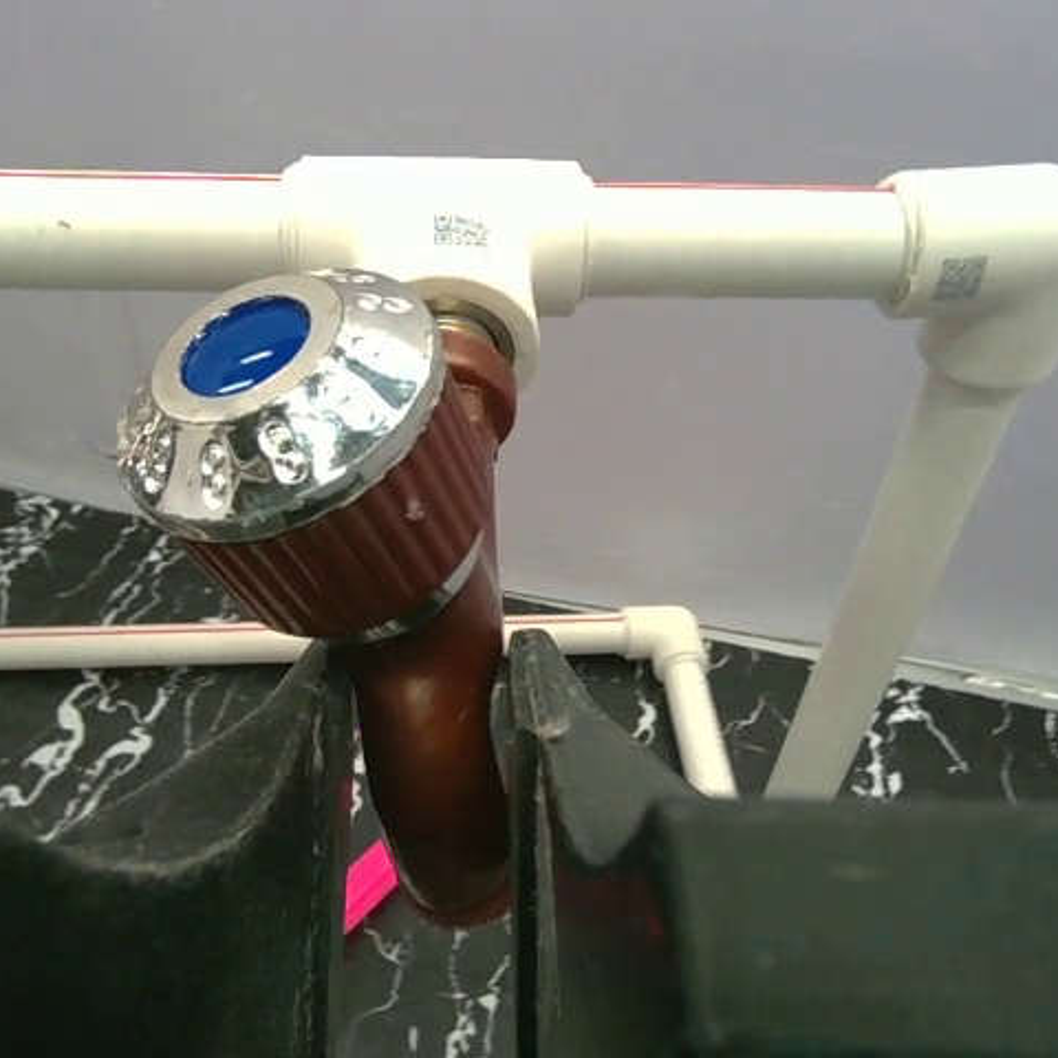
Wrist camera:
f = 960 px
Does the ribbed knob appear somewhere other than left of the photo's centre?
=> No.
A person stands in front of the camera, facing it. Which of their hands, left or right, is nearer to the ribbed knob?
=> Right.
